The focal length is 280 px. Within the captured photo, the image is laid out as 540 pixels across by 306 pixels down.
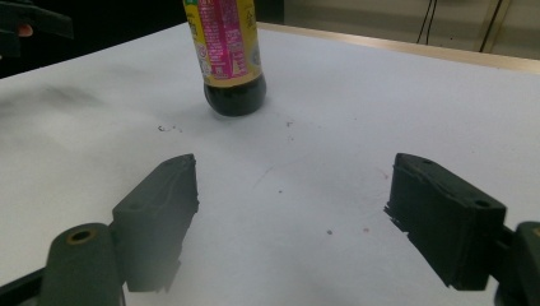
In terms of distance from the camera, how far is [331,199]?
188 mm

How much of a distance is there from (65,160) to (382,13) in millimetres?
1494

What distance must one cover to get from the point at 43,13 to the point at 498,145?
0.484m

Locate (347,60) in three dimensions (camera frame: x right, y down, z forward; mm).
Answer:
(105, -124, 374)

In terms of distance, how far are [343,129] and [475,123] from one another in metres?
0.114

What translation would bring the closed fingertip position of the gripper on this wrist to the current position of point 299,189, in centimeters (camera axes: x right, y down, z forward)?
(1.3, 2.0, 8.6)

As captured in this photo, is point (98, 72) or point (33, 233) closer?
point (33, 233)

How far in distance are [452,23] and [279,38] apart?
3.734ft

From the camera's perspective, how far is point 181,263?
162 mm

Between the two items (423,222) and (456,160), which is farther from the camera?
(456,160)

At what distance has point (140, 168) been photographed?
0.770 feet

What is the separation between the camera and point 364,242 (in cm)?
16.0

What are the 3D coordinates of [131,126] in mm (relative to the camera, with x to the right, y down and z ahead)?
(-145, -27, 291)

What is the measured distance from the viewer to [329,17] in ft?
5.022

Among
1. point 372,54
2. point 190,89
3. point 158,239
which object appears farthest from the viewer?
point 372,54

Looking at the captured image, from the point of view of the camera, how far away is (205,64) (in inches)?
10.00

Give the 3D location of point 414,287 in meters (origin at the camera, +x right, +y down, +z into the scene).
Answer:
(0.073, 0.068, 0.138)

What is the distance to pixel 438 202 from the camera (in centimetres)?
7.2

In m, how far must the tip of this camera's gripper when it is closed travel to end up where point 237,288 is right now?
0.079

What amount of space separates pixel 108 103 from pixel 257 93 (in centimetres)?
19.8

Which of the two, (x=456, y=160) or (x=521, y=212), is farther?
(x=456, y=160)

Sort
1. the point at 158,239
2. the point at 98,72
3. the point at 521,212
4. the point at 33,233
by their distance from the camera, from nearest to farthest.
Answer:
the point at 158,239 → the point at 521,212 → the point at 33,233 → the point at 98,72

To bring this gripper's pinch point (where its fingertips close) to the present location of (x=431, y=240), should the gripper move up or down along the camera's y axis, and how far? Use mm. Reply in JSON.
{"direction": "down", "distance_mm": 18}

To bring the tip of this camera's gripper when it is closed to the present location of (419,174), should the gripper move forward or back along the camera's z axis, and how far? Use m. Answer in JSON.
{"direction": "back", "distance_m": 0.032}

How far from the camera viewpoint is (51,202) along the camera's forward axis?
21.3cm

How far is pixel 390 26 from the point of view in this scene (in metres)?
1.361

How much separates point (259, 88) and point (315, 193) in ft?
0.426
